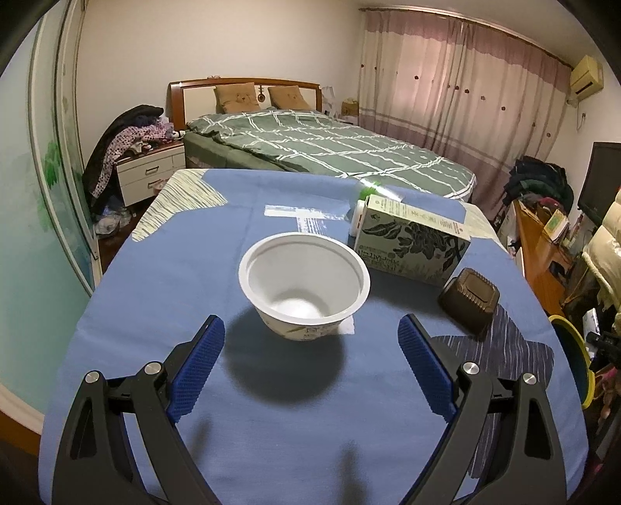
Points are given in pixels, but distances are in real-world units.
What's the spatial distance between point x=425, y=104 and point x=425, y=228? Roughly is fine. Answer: It's about 10 ft.
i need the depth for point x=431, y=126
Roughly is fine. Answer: Somewhere near 8 ft.
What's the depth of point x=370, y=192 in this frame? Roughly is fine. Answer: Estimated at 1 ft.
